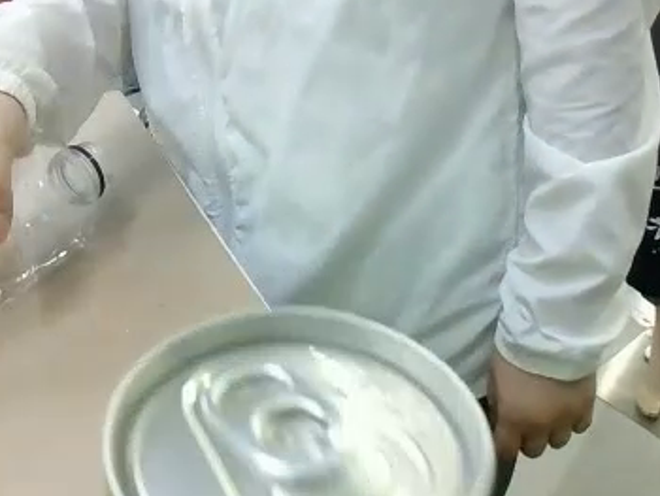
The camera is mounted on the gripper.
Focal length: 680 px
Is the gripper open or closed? The gripper's fingers aren't in view, so I can't tell.
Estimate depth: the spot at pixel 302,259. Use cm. 45.6cm
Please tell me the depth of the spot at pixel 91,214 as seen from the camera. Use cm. 45.6cm
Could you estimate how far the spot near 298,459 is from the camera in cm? 9.0cm
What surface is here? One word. Table
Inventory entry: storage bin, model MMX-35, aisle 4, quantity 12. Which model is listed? Model MMX-35
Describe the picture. A silver can top with a pull tab is close to the camera, with a clear plastic bottle lying on a beige table and a person in a white jacket standing behind.
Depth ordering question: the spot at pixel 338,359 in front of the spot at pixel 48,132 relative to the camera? yes
